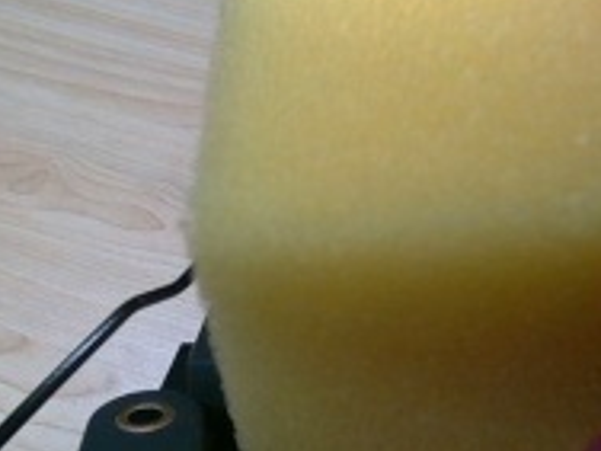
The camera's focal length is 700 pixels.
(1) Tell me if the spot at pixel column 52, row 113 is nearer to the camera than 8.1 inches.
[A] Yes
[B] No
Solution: [B]
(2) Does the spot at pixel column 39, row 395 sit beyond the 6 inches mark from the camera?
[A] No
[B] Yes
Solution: [B]
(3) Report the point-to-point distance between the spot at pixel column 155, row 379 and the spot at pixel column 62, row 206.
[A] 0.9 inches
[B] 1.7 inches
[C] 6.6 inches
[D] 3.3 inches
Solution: [D]
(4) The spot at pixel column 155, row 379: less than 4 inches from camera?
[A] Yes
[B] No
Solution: [B]
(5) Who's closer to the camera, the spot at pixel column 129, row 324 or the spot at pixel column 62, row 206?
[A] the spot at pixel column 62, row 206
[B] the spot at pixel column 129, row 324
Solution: [B]
